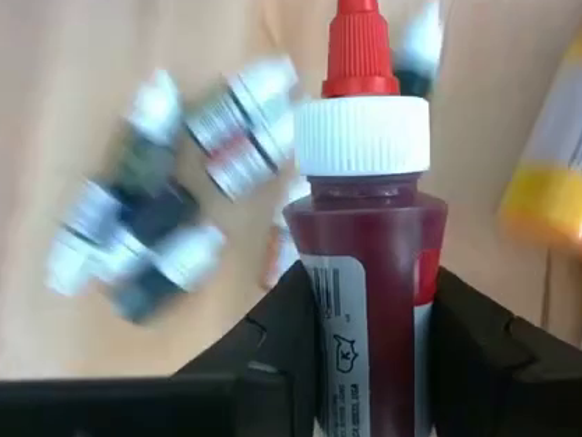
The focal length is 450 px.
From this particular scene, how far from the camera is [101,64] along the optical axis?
0.206 meters

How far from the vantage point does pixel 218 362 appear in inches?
2.44

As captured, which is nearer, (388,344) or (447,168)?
(388,344)

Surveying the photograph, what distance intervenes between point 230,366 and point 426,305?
37mm

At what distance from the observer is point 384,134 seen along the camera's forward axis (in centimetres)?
7.6

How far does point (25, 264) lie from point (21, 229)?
0.051 ft

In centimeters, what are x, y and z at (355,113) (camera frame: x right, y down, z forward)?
(1.1, -1.8, 7.6)

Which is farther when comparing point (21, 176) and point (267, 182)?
point (21, 176)

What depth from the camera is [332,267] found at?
0.261 feet

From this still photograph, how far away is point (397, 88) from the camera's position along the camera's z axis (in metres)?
0.081

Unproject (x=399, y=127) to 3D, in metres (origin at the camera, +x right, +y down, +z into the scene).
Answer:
(0.019, -0.016, 0.077)

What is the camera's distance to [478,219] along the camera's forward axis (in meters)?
0.166

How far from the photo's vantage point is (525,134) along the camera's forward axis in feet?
0.539

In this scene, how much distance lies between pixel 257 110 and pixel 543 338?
13.3 cm

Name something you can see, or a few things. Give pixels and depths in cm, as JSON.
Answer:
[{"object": "dark red bottle", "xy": [362, 279], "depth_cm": 7.7}]

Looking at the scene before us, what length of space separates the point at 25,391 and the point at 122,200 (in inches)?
6.07

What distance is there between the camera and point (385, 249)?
0.076 metres

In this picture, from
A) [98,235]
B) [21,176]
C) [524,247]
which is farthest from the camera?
[21,176]
